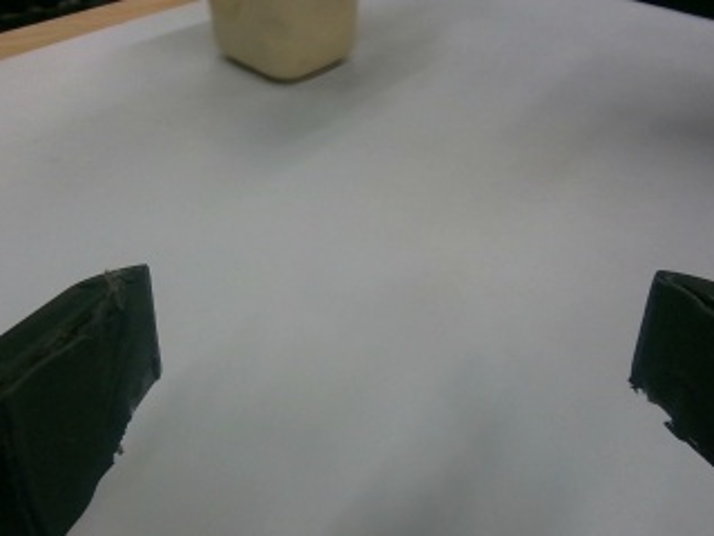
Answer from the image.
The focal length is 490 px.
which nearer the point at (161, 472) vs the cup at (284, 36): The point at (161, 472)
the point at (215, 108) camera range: 304 mm
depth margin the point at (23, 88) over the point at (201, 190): 58 mm
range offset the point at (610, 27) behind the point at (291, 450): 286 mm
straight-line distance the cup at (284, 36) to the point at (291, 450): 251 mm
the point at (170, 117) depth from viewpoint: 293 mm
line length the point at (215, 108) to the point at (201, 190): 84 mm
